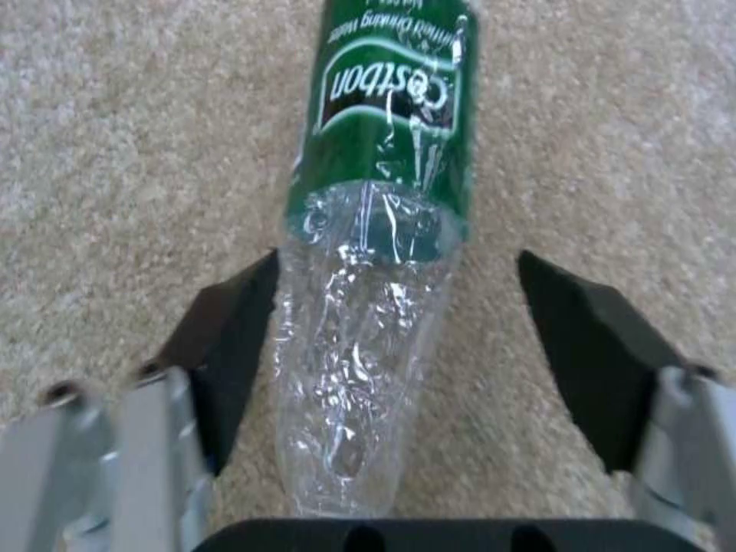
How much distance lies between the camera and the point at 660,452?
0.079 meters

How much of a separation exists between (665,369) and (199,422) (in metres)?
0.103

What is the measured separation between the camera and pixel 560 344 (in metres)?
0.111

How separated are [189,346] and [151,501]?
0.093 ft

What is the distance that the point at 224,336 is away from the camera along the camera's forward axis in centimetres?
9.0

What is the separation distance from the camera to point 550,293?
0.116 metres

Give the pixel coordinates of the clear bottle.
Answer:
[369, 253]

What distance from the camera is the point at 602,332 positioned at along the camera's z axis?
3.71 inches

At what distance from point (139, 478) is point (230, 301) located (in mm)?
41

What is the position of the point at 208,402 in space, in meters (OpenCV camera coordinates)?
(-0.035, 0.021, 0.082)

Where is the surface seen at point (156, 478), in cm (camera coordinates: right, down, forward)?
(-3.7, 2.7, 6.5)

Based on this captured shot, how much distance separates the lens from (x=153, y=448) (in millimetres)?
68

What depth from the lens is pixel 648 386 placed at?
0.270 ft

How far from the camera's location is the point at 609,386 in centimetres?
9.2
